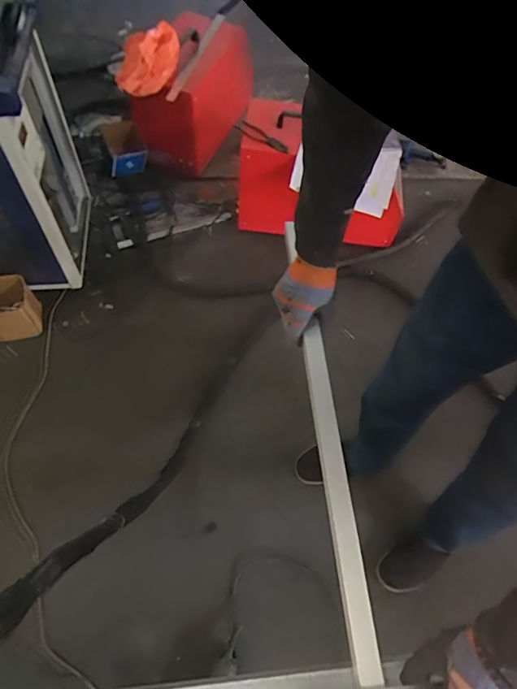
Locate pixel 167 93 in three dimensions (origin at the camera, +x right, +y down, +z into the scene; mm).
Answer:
(-289, -801, 1460)

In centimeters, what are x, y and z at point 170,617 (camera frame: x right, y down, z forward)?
(-20.0, 61.7, 103.5)

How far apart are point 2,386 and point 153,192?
855 millimetres

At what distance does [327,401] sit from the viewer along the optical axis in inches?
24.32

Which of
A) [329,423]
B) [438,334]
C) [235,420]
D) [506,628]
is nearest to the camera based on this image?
[506,628]

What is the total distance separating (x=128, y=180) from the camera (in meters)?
1.68

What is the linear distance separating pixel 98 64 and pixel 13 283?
1.33 meters

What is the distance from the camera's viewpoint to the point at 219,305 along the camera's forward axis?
1670 millimetres

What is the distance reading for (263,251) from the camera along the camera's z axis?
5.712 ft

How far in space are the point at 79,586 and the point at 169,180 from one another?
4.386 ft

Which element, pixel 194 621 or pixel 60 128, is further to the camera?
pixel 60 128

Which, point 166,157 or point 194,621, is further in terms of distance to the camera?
point 166,157

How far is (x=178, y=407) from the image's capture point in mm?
1513

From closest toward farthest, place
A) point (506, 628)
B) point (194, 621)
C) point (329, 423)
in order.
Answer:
1. point (506, 628)
2. point (329, 423)
3. point (194, 621)

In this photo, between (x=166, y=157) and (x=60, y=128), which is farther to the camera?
(x=166, y=157)

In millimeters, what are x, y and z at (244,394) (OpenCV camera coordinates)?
(-41, 146, 1335)

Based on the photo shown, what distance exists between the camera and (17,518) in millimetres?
1169

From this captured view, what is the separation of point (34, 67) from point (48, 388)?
0.87m

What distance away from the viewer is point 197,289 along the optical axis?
5.386 ft

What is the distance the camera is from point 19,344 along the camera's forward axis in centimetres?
133.5

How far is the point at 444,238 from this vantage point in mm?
1646

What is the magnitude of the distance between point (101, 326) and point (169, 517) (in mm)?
660

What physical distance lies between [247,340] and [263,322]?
0.266 ft
